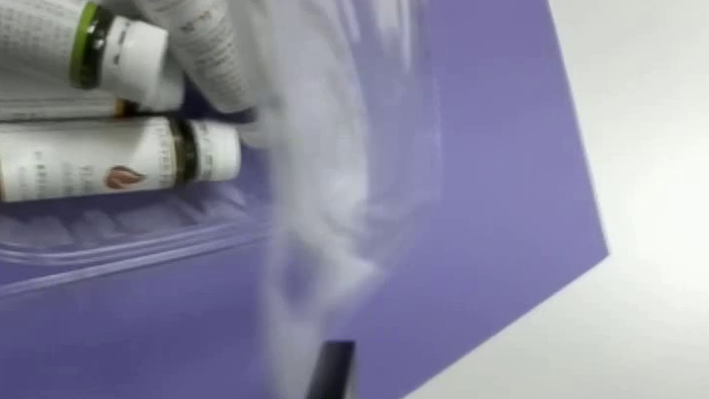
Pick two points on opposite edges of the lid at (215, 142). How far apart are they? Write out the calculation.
Physical span: about 2.0 cm
Opposite edges: (212, 121), (221, 181)
Apparent span = sqrt((221 - 212)^2 + (181 - 121)^2) = 61 px
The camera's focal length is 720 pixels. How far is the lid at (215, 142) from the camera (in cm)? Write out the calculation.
Depth = focal length * physical span / apparent span = 720 * 2.0 / 61 = 23.6 cm
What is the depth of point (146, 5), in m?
0.204
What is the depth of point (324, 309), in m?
0.306
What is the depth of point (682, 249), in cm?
42.8
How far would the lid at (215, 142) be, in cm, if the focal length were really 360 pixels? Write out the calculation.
Depth = focal length * physical span / apparent span = 360 * 2.0 / 61 = 11.8 cm
